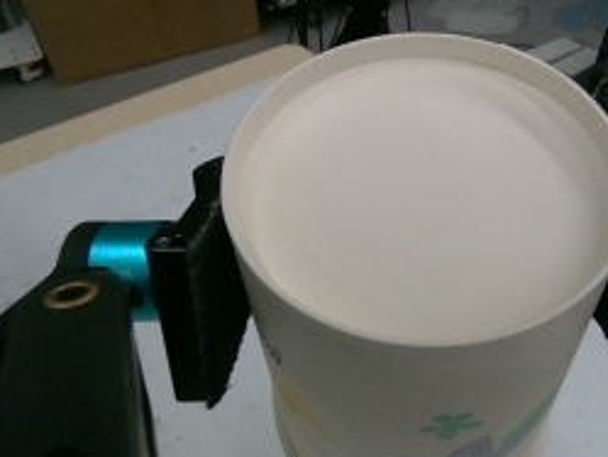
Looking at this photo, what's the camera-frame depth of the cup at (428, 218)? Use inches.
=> It's 3.1 inches away.
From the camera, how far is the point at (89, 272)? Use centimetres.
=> Depth: 7.9 centimetres.
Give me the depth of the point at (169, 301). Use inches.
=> It's 3.2 inches away.
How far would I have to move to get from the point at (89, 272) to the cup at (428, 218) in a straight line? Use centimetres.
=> Roughly 4.9 centimetres.
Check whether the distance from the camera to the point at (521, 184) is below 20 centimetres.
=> Yes
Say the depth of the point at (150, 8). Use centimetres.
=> The camera is 183.7 centimetres from the point at (150, 8).
